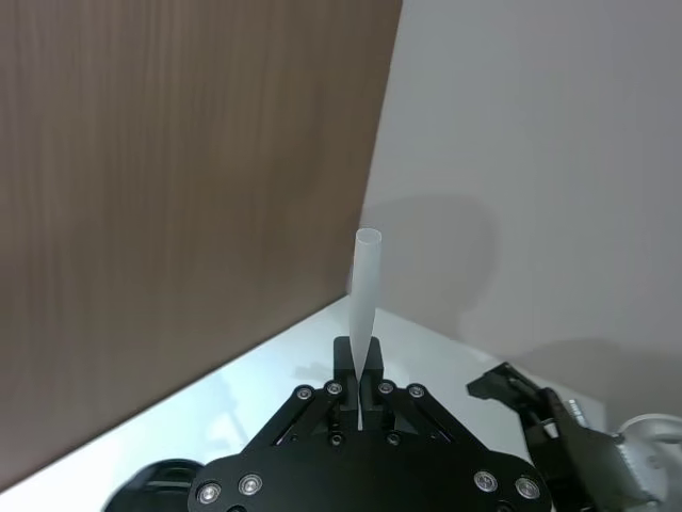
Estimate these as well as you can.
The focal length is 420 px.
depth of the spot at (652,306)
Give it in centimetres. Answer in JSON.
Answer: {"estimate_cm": 61.2}
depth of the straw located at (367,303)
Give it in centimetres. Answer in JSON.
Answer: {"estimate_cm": 15.7}
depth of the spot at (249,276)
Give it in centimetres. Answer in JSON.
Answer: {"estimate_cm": 58.9}
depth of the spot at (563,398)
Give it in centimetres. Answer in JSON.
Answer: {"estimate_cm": 69.7}
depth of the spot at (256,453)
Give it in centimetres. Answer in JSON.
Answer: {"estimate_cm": 11.3}
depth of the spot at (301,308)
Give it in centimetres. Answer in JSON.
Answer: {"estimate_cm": 74.9}
